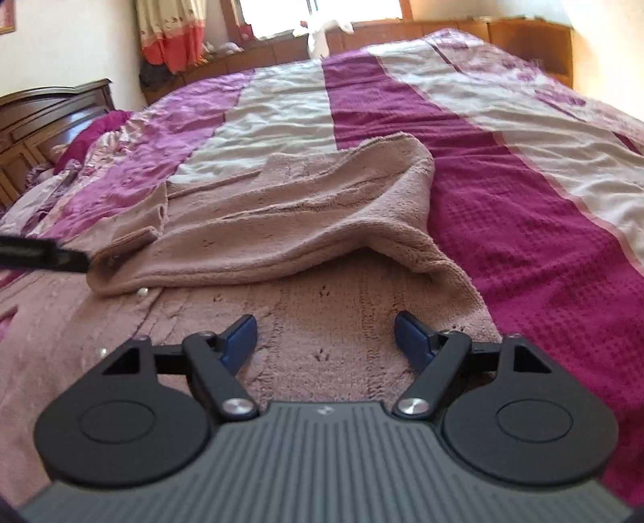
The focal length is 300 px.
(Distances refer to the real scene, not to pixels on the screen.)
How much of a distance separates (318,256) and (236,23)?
2.812 meters

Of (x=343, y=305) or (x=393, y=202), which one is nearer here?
(x=343, y=305)

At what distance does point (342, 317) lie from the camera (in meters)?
0.153

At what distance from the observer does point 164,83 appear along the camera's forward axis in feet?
6.301

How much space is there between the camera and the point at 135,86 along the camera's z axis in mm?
1824

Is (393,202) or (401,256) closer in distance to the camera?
(401,256)

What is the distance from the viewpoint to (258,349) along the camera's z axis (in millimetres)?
144

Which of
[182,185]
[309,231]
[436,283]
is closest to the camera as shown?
[436,283]

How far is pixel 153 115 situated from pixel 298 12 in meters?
1.912

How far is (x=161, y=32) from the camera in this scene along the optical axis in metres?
1.709

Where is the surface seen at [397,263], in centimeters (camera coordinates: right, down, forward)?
(4.2, 0.9, 17.6)

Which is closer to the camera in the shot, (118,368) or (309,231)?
(118,368)

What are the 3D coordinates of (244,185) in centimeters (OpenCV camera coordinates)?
(-9.3, -7.2, 32.5)

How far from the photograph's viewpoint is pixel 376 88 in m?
0.620

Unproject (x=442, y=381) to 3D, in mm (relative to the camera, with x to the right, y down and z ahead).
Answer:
(28, 33, 65)

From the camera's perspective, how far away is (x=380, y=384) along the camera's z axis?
4.55 inches

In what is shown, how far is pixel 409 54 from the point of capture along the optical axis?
803mm

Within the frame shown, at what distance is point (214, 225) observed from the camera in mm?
229

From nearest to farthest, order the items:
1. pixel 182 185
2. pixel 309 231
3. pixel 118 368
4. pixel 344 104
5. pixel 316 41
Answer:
pixel 118 368
pixel 309 231
pixel 182 185
pixel 344 104
pixel 316 41

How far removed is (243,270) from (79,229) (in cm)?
43.7

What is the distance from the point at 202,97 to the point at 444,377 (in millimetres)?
1235

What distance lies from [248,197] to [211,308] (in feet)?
0.410

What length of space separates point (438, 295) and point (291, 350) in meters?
0.081
